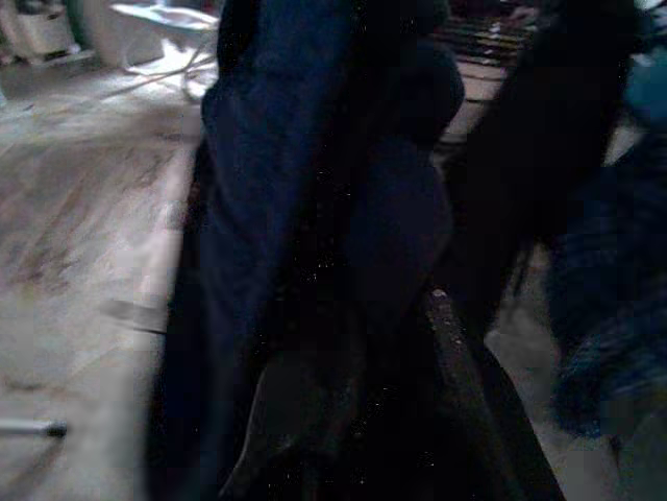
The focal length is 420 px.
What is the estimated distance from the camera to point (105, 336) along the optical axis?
2.865 feet

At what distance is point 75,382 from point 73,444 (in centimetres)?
11.9

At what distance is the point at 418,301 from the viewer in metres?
0.066

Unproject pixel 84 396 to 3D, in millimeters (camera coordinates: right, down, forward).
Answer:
(-466, 284, 780)

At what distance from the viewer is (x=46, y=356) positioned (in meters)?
0.827

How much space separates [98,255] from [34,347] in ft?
0.891

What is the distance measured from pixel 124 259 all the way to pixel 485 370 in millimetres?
1122

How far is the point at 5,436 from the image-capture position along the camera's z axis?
0.714 m

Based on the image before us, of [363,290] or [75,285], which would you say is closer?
[363,290]

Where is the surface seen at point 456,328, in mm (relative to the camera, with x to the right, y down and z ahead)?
(19, 13, 64)

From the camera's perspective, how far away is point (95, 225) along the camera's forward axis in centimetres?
112.1

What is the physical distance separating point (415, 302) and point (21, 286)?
1.141 metres

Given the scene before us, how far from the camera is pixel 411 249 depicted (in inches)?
2.66

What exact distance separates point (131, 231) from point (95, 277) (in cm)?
17.5

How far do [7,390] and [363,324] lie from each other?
968mm

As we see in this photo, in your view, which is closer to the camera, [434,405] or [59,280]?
[434,405]

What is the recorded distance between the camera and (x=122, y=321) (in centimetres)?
90.5

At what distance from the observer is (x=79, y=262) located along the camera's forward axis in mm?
1018

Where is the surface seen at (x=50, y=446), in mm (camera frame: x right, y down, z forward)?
(-485, 345, 714)

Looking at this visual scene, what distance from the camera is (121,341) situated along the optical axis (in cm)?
86.9

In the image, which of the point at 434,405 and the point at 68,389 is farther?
the point at 68,389
